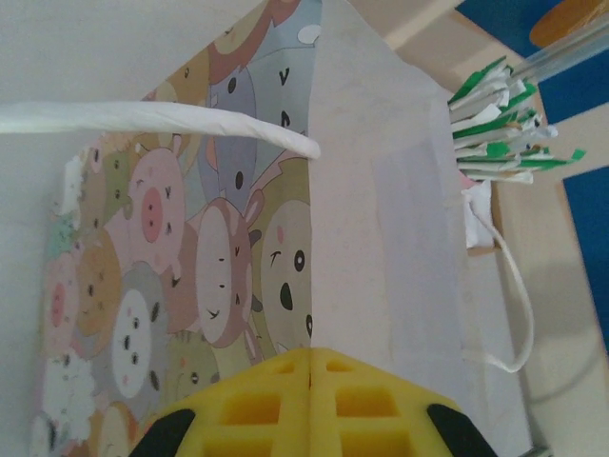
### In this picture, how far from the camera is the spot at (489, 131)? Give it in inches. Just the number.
15.1

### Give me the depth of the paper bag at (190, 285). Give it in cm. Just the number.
15.6

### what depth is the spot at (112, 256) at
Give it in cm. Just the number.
21.1

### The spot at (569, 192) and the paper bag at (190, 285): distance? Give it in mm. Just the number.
778

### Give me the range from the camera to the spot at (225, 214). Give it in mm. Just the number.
143

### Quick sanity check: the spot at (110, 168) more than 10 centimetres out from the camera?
yes

